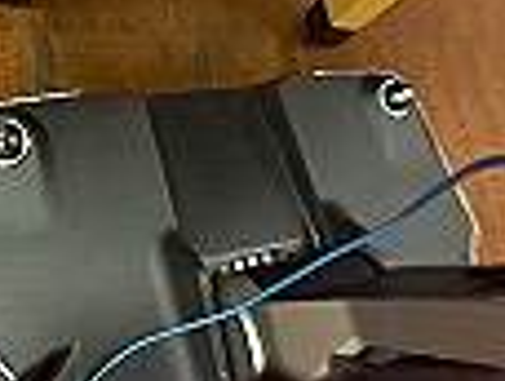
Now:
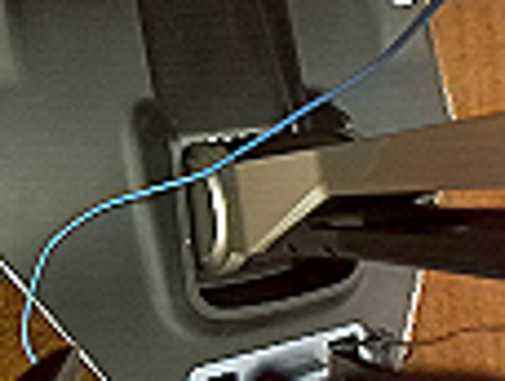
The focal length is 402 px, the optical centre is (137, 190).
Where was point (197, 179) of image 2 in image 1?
[229, 316]
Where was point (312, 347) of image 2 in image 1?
out of view
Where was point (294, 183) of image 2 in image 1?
[328, 332]
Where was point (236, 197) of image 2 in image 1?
[271, 336]
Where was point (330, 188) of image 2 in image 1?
[364, 339]
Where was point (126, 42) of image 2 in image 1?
[148, 177]
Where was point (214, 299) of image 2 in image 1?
out of view
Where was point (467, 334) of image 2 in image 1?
out of view
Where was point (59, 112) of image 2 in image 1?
[91, 249]
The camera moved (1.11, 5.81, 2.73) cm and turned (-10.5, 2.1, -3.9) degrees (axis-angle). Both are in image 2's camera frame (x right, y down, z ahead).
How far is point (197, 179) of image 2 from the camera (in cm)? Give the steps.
Match in image 1: (229, 316)
Lens distortion: small
Without the rotation = (229, 316) rotated by (10.5, -2.1, 3.9) degrees = (204, 243)
Shift in y = 243 - 179 = 64 px
Pixels from centre = 243 - 190 = 53 px
Depth = (focal length * move down - pixels from centre * move ahead) / shift = (402 * 5.81 - 53 * 2.73) / 64 = (2335.62 - 144.69) / 64 = 2190.93 / 64 = 34.2 cm
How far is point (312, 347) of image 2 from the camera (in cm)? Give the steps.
Match in image 1: out of view, so can't triangulate
Depth by eye: about 44.3 cm
